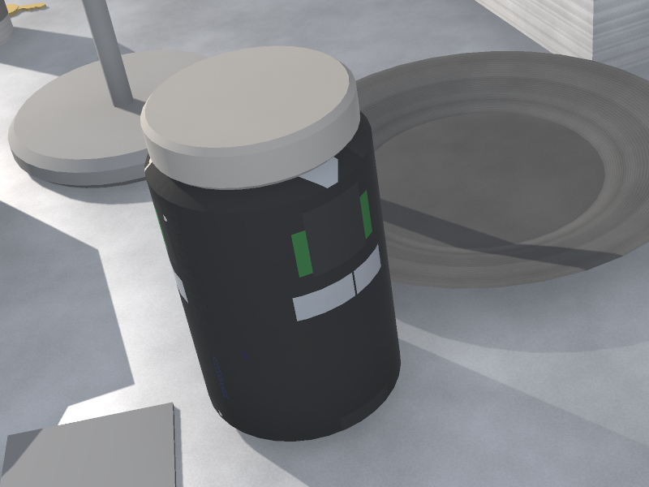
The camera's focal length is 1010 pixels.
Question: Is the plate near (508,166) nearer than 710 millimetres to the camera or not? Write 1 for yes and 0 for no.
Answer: 1

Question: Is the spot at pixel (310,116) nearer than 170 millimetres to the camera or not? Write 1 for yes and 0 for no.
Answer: 0

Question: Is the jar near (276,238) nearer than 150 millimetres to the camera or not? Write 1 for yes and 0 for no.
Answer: 0

